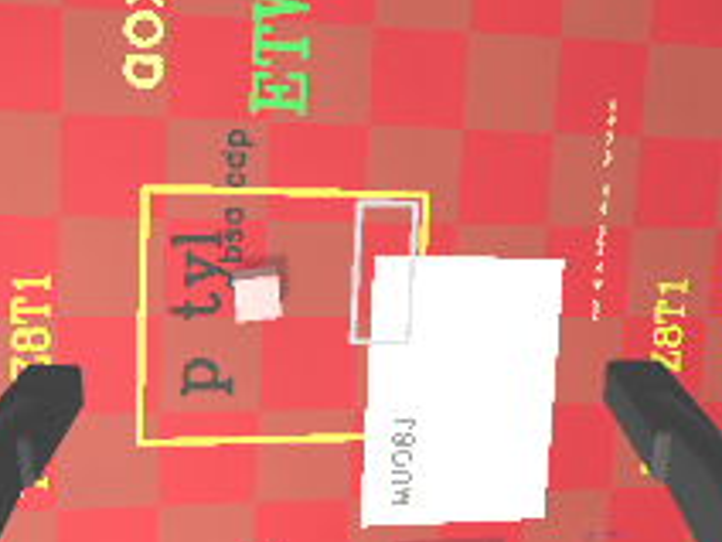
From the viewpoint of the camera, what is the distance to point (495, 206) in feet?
1.202

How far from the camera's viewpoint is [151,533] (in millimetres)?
378

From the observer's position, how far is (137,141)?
0.329 m

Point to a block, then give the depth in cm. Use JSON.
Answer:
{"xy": [257, 294], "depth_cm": 33.8}

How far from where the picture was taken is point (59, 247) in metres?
0.335
